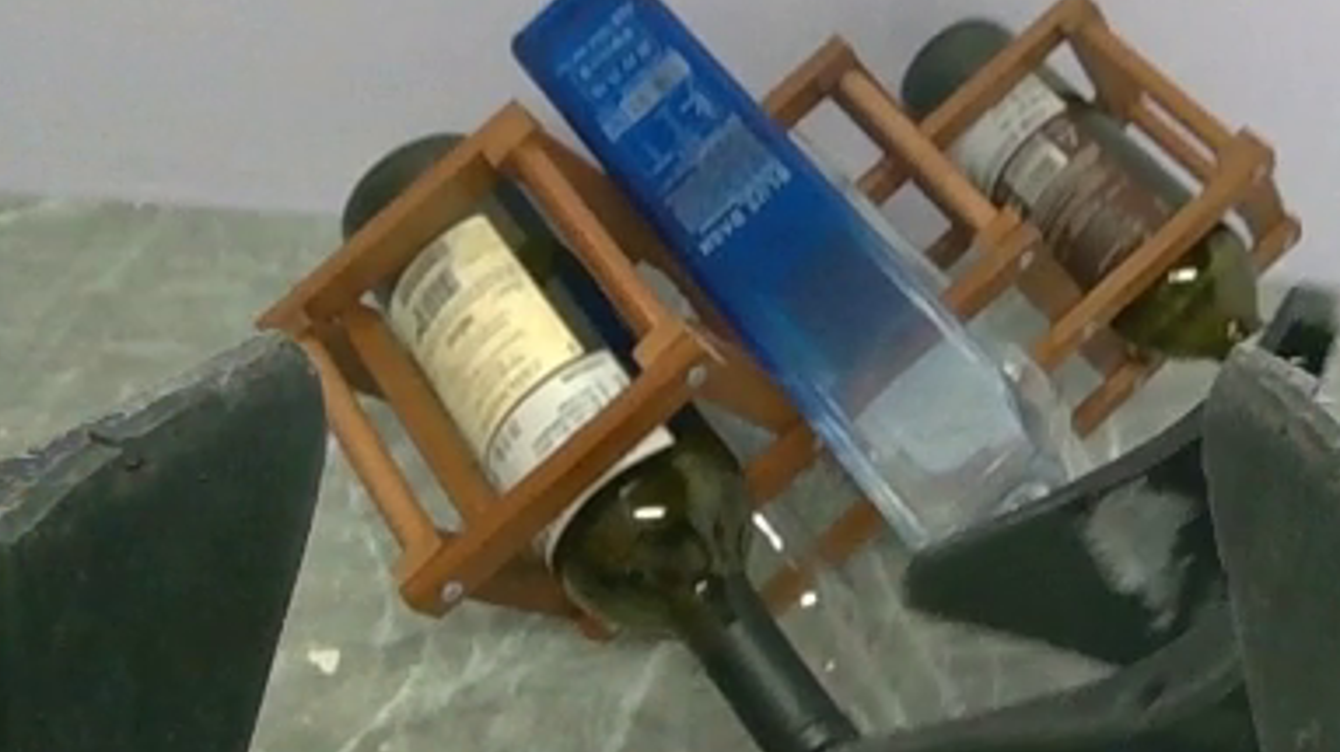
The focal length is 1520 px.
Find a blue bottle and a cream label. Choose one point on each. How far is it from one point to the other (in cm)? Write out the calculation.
Blue bottle: at (778, 246), depth ≈ 53.8 cm
Cream label: at (516, 351), depth ≈ 53.4 cm
Difference across the image ≈ 10.0 cm
Depth difference = 53.8 - 53.4 = 0.4 cm
Distance = sqrt(difference across the image^2 + depth difference^2) = sqrt(10.0^2 + 0.4^2) = 10.0 cm
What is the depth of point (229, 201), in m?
0.801
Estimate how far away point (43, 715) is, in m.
0.093
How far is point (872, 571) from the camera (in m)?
0.728
